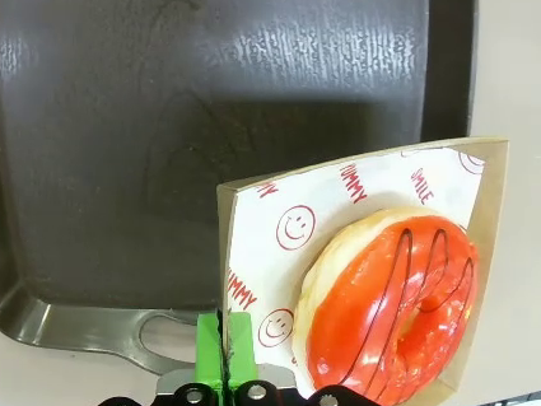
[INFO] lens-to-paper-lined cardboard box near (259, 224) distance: 146 mm
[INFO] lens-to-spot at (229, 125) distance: 250 mm
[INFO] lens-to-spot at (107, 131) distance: 244 mm
